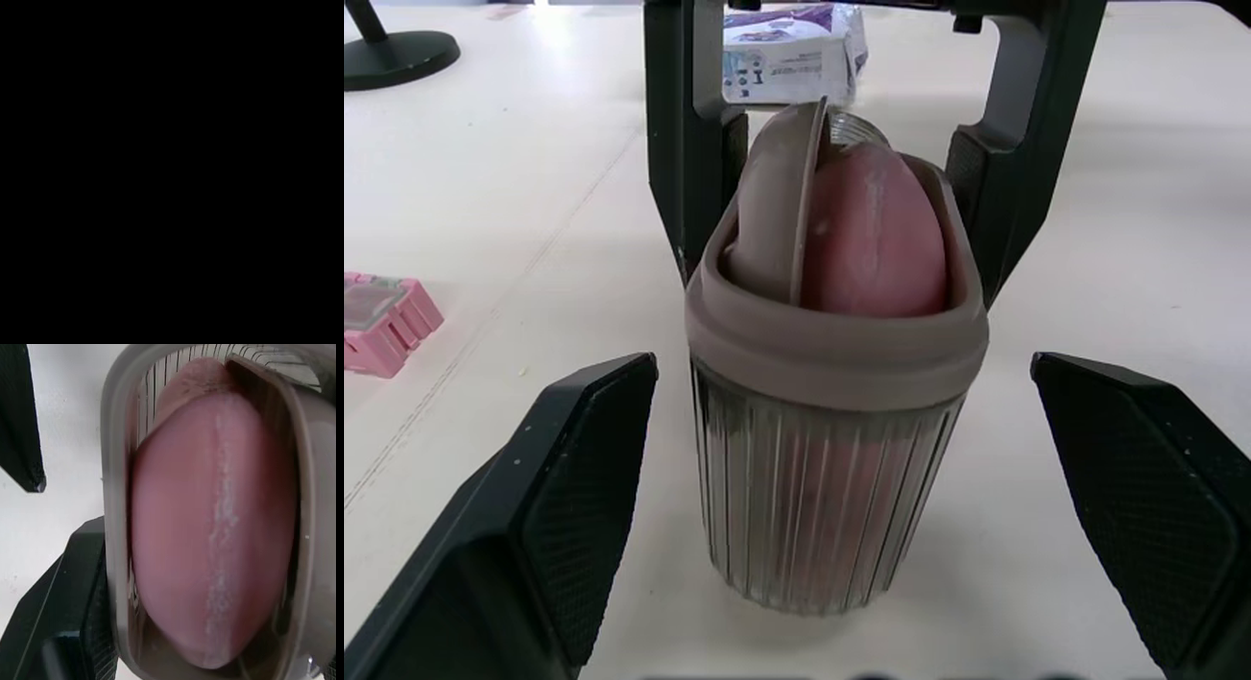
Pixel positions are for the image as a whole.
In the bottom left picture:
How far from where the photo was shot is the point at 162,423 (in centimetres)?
6.2

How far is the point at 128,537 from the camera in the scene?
0.206ft

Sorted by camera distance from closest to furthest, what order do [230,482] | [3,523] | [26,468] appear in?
[230,482] < [26,468] < [3,523]

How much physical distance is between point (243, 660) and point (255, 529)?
0.026 meters

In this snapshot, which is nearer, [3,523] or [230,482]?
[230,482]

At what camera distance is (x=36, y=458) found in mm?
79

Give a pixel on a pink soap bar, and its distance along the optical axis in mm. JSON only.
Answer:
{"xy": [200, 541], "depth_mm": 55}

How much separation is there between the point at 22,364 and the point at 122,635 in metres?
0.059

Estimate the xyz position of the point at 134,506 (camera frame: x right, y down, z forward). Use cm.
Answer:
(-0.5, -0.1, 6.1)

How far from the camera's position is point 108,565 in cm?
6.4

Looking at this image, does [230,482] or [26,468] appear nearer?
[230,482]

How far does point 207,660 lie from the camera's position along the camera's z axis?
6.2cm

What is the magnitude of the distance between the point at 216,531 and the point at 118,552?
17mm

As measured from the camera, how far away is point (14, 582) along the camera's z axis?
13.9 centimetres

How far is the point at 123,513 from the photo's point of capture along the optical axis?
0.061 m

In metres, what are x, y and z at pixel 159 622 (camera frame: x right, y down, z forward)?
(-0.001, 0.018, 0.063)

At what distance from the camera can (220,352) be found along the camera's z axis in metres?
0.070
